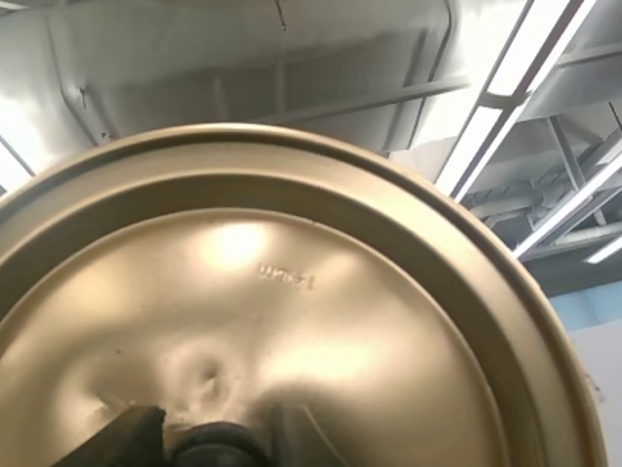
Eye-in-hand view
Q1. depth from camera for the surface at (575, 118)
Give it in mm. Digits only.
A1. 4099

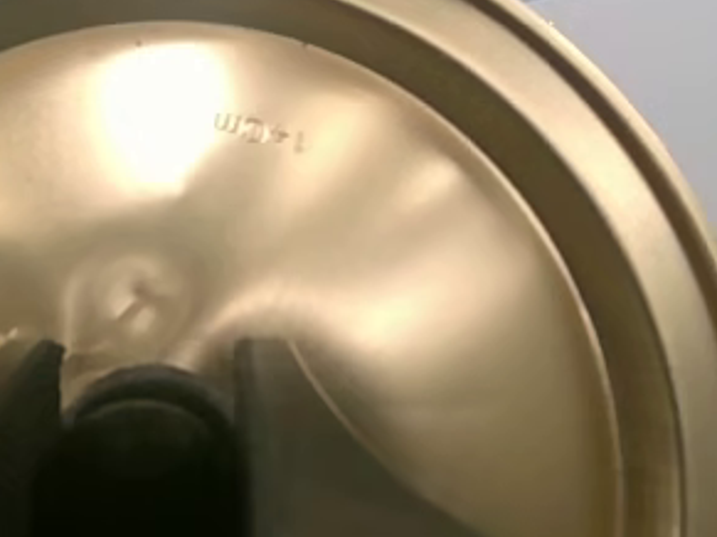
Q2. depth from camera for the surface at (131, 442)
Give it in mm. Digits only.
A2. 116

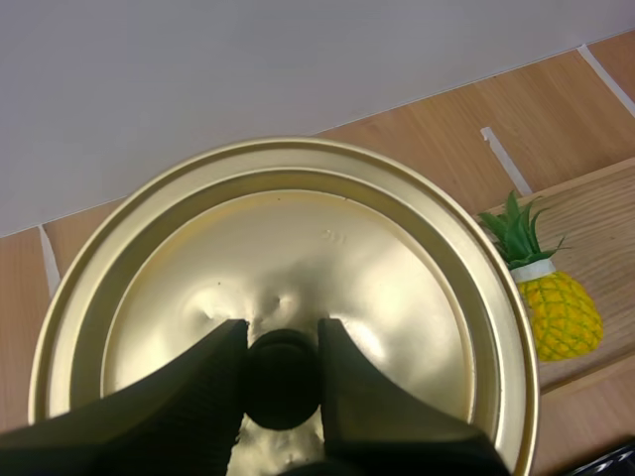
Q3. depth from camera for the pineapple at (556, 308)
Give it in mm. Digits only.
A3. 274

